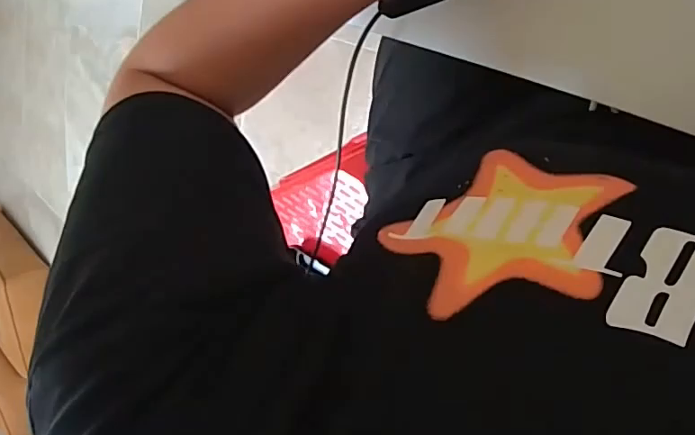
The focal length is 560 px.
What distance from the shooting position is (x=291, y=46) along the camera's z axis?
29.7 cm

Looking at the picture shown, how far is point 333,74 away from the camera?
1.27 metres

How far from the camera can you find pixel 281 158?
1536 millimetres

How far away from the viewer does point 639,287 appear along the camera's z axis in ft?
0.62

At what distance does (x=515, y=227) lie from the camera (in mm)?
214

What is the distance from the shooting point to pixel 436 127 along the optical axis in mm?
492

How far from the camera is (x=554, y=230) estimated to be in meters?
0.21
